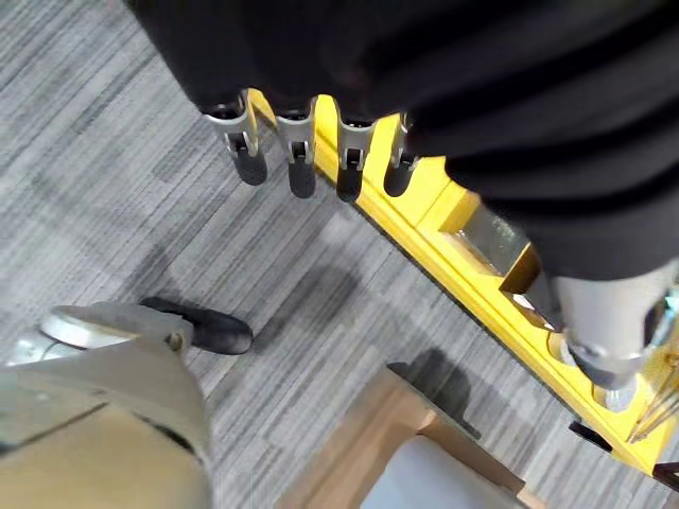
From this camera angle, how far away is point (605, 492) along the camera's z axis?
901 mm

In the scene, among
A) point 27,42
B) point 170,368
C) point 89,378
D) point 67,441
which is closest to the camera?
point 67,441

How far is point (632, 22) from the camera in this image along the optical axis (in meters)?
0.046

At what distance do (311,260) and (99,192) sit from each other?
33.5cm

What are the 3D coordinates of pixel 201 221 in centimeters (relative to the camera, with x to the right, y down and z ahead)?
(-23.4, -8.5, 53.8)

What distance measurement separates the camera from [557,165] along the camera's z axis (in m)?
0.062

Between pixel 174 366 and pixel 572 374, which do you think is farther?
pixel 572 374

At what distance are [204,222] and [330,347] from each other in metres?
0.308

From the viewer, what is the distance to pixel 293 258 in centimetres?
58.5

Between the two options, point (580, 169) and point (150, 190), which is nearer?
point (580, 169)

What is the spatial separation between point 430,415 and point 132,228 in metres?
0.545

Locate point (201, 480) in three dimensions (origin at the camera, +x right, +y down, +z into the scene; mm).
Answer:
(-88, 126, 203)

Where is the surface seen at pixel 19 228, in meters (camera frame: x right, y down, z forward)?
(-0.470, -0.065, 0.479)

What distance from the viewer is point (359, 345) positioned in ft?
2.083

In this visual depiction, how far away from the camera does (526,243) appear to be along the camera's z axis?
16.76 inches

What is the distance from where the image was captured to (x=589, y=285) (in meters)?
0.100

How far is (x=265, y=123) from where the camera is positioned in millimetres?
547

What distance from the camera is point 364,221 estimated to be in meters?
0.613

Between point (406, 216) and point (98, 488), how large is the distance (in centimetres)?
37.0

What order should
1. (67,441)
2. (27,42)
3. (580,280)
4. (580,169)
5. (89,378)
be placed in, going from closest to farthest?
(580,169)
(580,280)
(67,441)
(89,378)
(27,42)

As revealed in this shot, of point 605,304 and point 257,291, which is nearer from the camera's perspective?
point 605,304

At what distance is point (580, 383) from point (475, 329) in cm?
20.6

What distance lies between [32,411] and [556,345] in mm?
571
